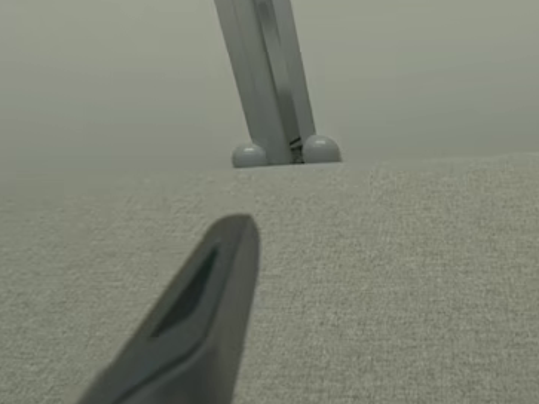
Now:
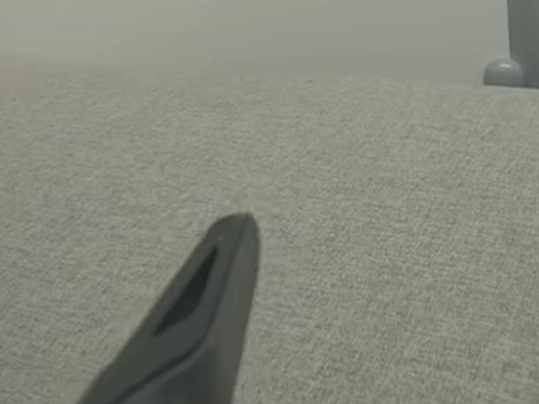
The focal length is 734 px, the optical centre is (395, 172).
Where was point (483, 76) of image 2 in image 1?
[231, 161]
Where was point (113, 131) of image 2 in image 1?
out of view
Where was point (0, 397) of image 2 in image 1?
out of view
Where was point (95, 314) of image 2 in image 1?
out of view
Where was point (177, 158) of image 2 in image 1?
out of view
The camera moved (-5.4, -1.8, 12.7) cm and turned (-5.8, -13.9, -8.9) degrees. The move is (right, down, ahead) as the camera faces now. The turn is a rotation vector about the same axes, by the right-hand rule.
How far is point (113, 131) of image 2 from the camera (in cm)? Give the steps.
In image 1: out of view, so can't triangulate
Estimated depth ≈ 37.5 cm
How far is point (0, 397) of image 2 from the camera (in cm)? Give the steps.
In image 1: out of view, so can't triangulate
Estimated depth ≈ 22.5 cm
